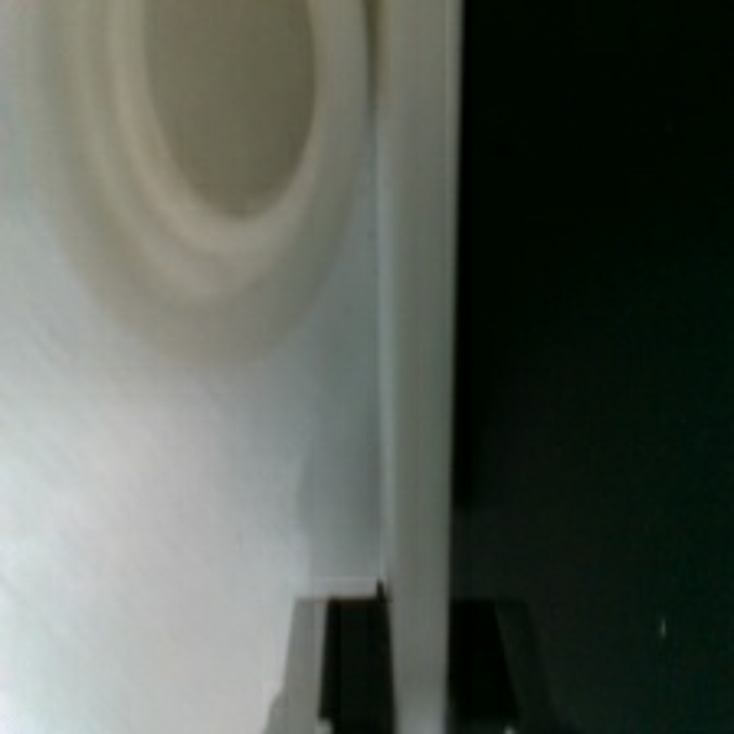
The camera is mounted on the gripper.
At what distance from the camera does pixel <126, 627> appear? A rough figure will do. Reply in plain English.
I'd say 122 mm.

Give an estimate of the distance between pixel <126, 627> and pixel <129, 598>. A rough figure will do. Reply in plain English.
It comes to 5 mm.

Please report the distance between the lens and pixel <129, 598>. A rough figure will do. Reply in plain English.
It's roughly 120 mm from the lens.

